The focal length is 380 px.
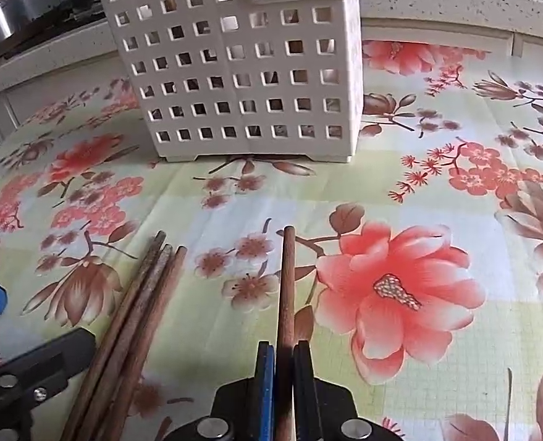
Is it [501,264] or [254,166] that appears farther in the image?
[254,166]

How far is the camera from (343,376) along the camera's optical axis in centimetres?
13.3

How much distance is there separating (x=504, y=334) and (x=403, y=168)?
12.3 centimetres

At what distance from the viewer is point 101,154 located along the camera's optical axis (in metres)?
0.316

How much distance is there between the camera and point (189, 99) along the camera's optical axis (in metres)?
0.232

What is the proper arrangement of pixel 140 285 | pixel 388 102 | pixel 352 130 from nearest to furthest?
1. pixel 140 285
2. pixel 352 130
3. pixel 388 102

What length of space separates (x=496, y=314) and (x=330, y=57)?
0.151 metres

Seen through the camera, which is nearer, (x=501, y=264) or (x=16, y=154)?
(x=501, y=264)

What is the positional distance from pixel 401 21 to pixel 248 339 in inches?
13.04

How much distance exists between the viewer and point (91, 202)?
25.8cm

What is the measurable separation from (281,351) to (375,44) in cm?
34.9

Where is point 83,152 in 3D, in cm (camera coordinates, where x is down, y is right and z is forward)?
(-6.9, -17.8, 33.0)

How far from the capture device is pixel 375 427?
75mm

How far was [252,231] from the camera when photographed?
0.663ft

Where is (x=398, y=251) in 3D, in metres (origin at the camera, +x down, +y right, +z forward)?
(0.014, 0.061, 0.176)

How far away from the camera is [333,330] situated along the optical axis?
0.150 meters

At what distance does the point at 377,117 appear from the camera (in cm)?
27.8
